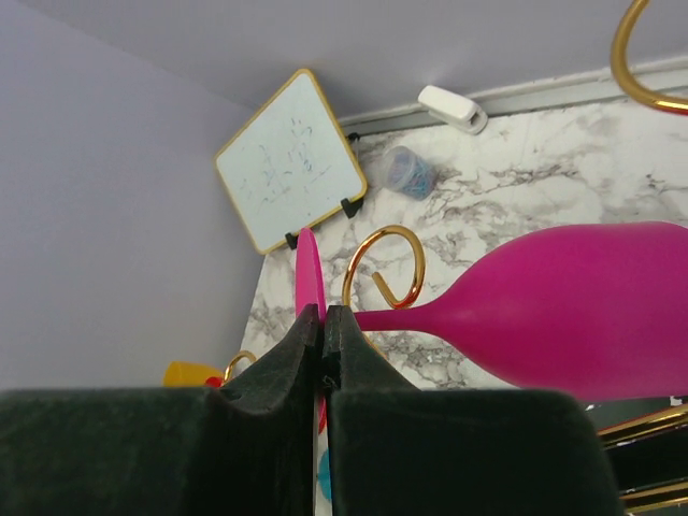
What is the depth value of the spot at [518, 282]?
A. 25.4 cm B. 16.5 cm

B

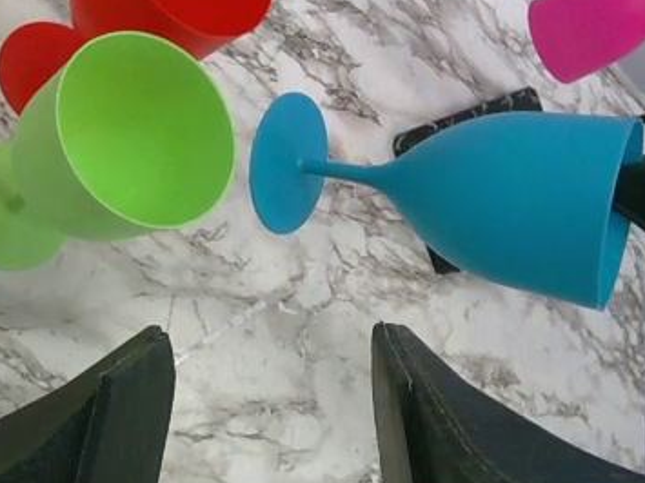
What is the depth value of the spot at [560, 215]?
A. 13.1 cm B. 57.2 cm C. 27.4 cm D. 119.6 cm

C

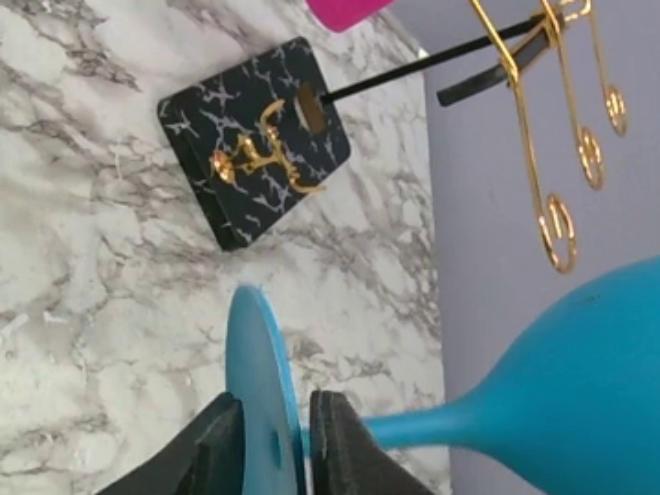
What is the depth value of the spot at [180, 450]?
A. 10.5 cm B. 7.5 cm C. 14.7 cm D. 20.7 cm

A

